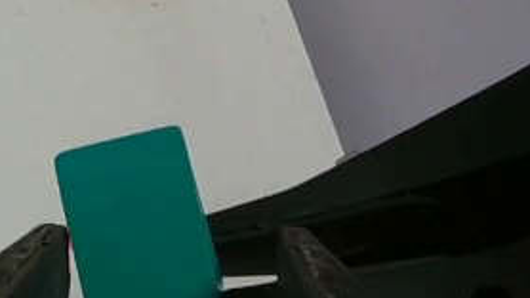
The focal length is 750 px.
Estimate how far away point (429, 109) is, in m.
0.725
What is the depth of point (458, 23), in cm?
68.7
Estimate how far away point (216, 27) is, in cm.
60.7
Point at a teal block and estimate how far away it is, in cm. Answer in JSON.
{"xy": [138, 222], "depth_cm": 14.5}
